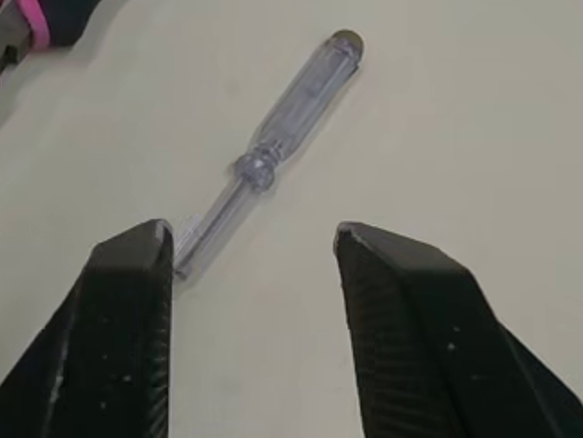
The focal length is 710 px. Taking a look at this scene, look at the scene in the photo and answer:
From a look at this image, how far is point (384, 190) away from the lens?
23.5 centimetres

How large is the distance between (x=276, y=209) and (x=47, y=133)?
2.83 inches

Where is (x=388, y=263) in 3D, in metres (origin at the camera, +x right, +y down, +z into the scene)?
(0.011, 0.005, 0.081)

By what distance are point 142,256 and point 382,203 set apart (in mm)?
158

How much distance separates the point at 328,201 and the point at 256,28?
6.6 cm

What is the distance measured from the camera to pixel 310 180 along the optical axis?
0.741ft

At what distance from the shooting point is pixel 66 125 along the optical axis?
0.661 ft

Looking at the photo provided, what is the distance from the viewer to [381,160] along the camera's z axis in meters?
0.239

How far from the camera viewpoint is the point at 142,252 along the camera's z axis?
8.4cm

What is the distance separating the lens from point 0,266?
0.592 feet

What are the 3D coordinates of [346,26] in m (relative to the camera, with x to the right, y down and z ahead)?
(0.020, -0.070, 0.257)

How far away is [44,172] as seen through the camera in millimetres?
194

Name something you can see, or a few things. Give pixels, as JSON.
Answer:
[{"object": "clear screwdriver", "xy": [267, 156]}]

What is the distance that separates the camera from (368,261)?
0.088 metres
